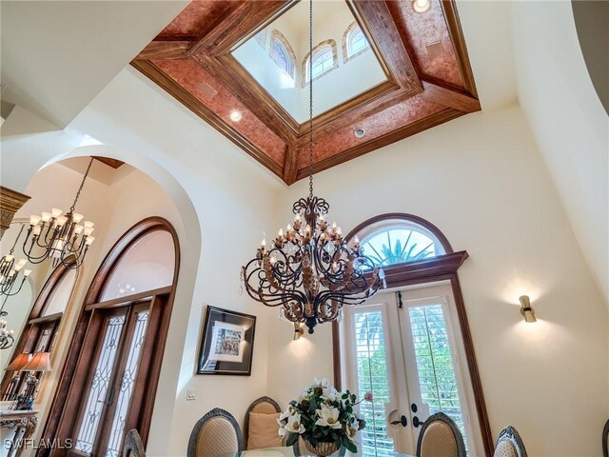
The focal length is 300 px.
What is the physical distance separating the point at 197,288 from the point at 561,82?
12.4 feet

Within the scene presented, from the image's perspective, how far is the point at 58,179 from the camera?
5320 millimetres

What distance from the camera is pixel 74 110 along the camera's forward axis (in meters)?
2.19

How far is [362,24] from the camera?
3.14 m

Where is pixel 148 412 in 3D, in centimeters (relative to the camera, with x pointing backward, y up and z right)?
(-341, -211, -178)

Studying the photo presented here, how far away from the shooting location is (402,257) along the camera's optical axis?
3877 mm

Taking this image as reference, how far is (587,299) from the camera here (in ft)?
8.68

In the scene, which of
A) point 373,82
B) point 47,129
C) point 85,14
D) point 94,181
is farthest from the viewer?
point 94,181

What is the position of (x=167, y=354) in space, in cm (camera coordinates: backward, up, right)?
(-343, -145, -157)

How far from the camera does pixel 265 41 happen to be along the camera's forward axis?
4172 mm

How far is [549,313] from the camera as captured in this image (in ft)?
9.07

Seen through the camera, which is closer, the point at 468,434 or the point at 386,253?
the point at 468,434

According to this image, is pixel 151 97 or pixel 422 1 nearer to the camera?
pixel 422 1

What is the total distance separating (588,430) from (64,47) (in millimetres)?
4542

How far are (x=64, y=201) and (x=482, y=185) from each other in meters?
6.72

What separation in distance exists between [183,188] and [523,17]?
3.74 metres

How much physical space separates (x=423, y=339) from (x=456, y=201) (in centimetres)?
169

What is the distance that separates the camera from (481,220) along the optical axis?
3406mm

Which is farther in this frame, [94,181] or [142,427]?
[94,181]

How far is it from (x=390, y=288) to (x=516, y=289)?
1272mm

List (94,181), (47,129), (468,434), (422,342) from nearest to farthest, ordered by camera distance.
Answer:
(47,129)
(468,434)
(422,342)
(94,181)

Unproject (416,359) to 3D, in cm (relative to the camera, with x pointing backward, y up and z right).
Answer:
(-331, -145, 124)

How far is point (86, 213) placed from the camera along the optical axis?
5.70 metres
